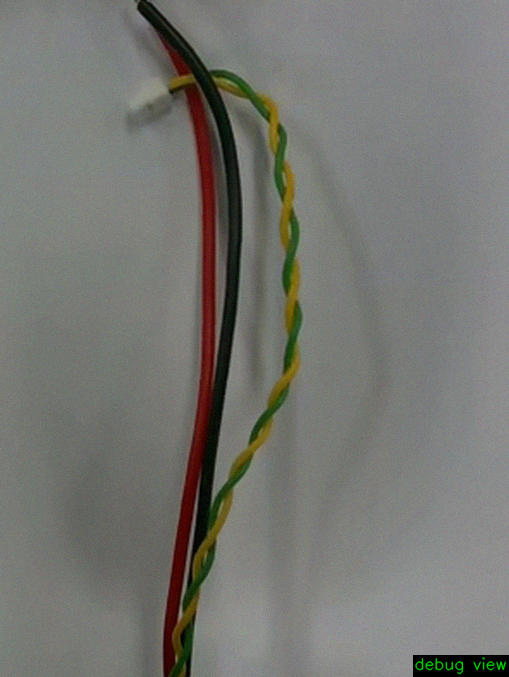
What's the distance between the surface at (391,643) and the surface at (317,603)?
1.5 cm.
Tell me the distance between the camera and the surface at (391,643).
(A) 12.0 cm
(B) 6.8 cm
(A) 12.0 cm
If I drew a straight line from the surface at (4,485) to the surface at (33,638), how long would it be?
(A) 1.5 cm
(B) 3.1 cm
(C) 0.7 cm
(B) 3.1 cm
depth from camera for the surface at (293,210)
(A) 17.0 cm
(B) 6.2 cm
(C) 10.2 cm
(C) 10.2 cm
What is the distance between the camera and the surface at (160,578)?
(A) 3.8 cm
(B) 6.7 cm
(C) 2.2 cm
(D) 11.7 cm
(D) 11.7 cm
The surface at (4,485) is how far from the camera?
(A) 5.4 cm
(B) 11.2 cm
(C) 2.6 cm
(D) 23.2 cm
(B) 11.2 cm
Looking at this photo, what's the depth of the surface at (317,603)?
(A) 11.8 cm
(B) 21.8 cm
(A) 11.8 cm
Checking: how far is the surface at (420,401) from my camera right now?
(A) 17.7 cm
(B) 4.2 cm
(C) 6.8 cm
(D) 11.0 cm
(D) 11.0 cm
